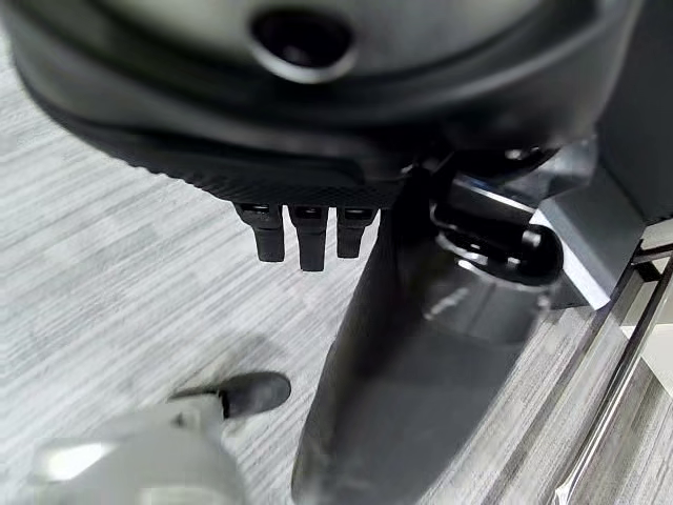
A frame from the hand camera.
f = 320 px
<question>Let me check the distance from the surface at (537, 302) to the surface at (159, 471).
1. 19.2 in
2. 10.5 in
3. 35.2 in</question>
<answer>2.</answer>
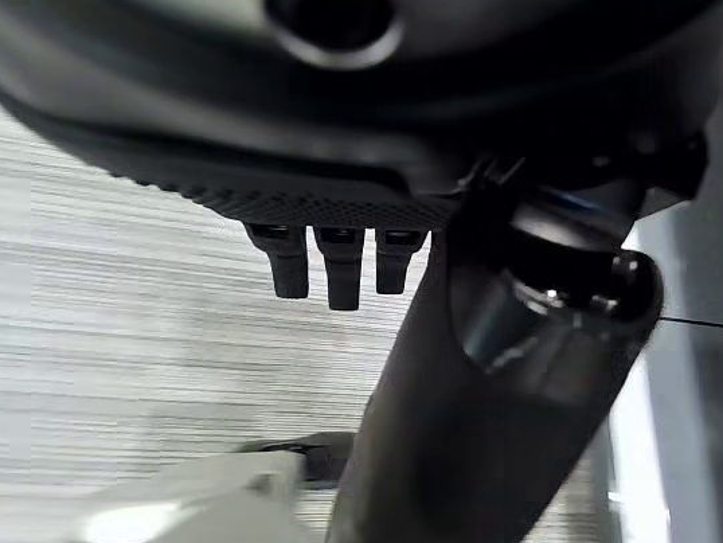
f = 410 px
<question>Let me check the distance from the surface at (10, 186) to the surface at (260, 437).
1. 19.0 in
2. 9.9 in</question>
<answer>1.</answer>
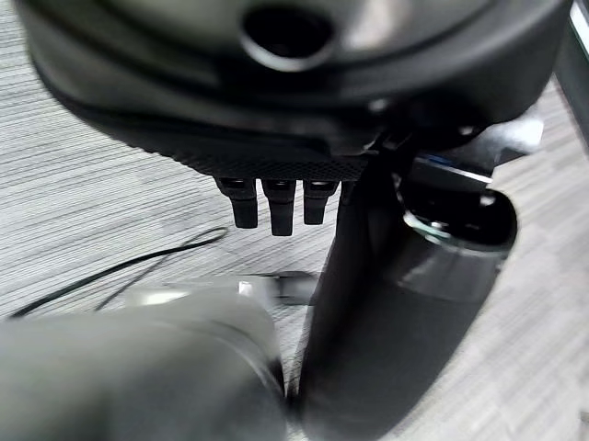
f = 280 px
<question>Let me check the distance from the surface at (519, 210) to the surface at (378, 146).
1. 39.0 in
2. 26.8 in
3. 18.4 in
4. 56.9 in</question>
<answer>1.</answer>
